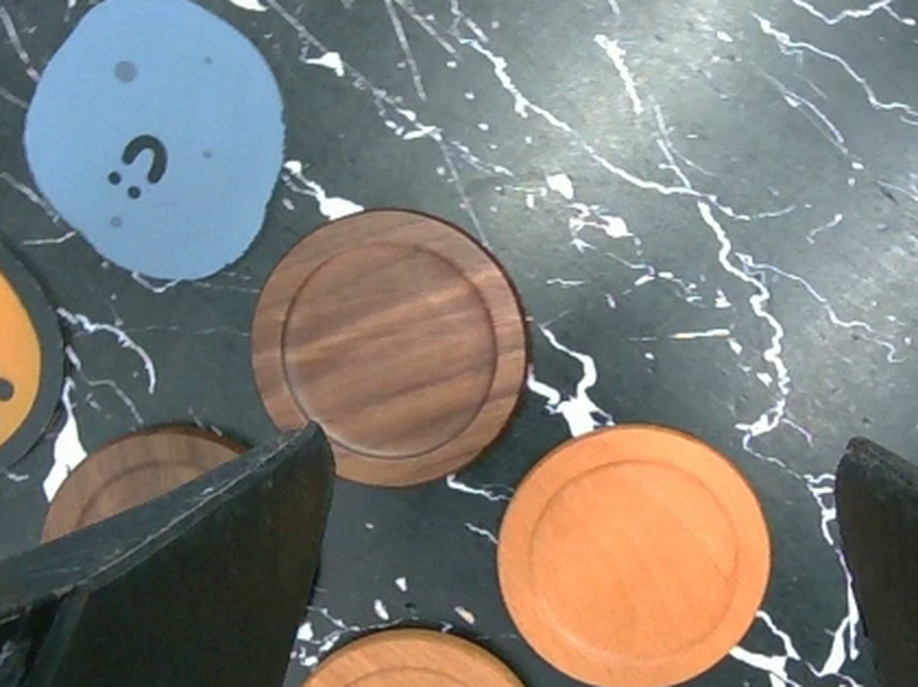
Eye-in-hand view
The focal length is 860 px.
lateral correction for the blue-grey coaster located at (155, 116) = Left
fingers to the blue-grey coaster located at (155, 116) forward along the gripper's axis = 14.7 cm
